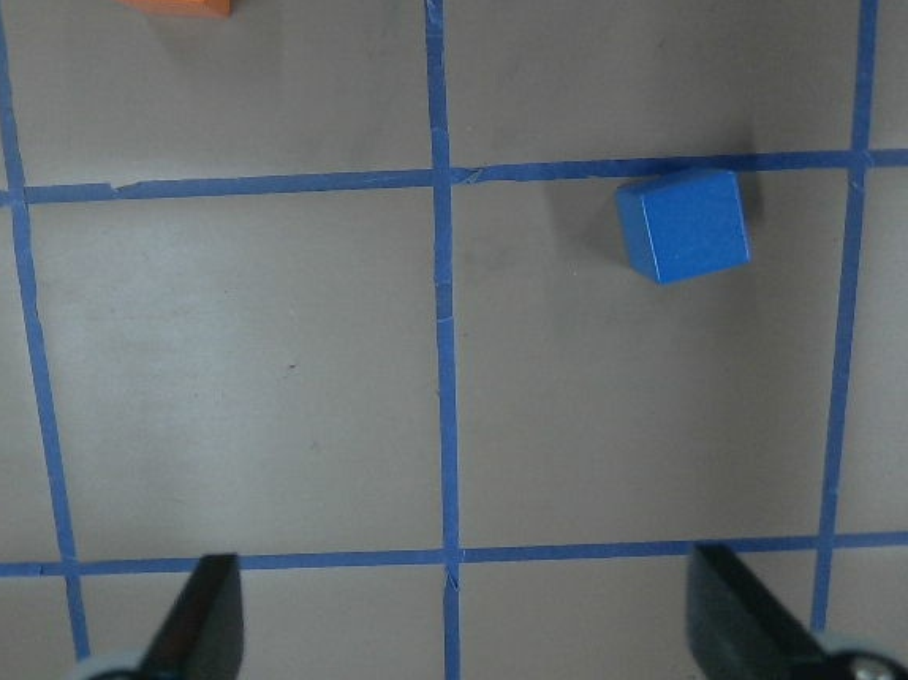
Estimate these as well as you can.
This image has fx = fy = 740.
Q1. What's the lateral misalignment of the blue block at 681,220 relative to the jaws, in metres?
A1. 0.127 to the right

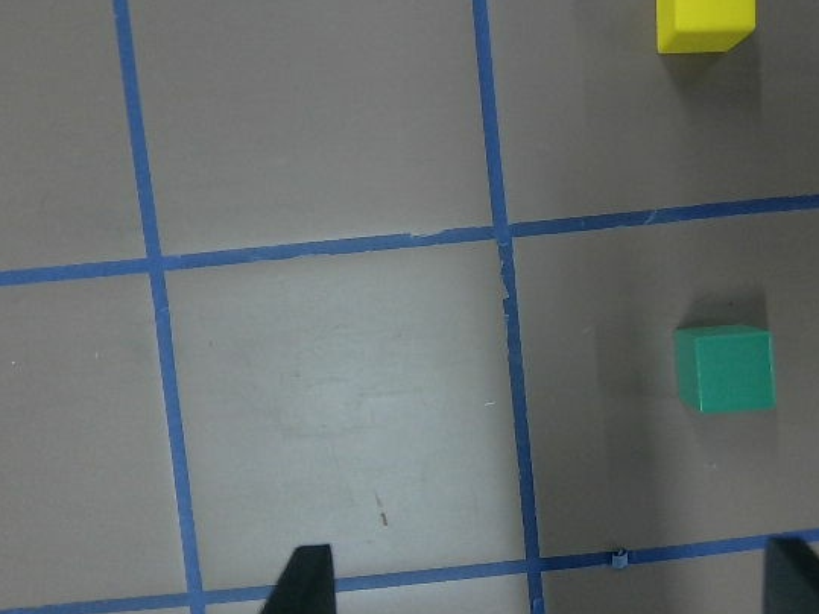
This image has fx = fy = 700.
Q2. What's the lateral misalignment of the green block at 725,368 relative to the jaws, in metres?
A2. 0.134 to the right

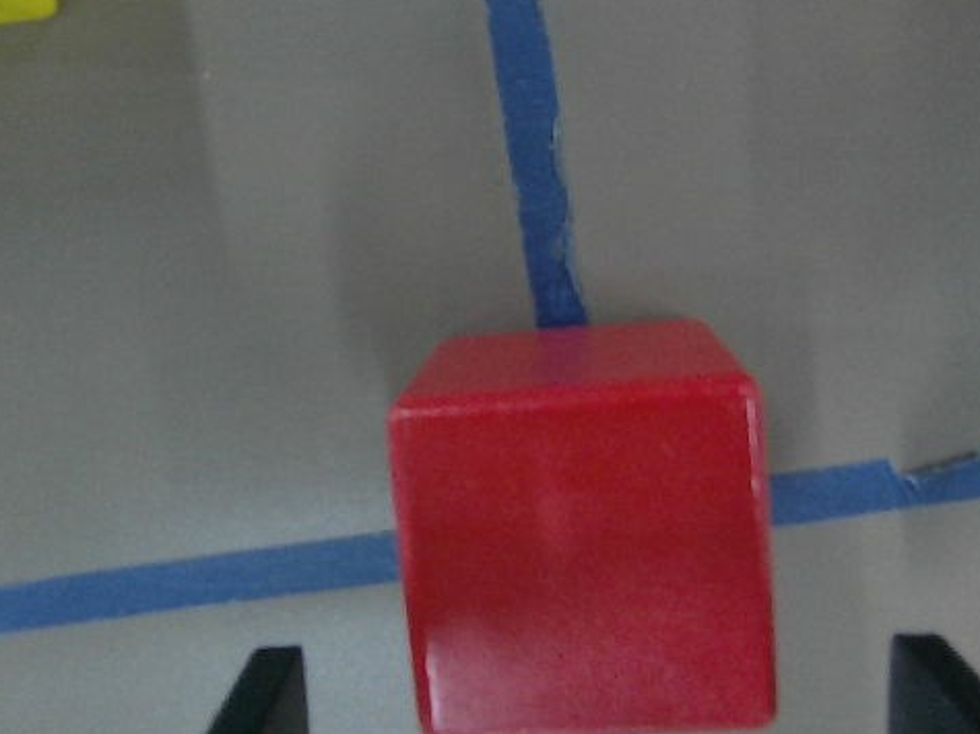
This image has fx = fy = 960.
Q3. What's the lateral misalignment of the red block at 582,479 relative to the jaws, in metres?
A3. 0.003 to the left

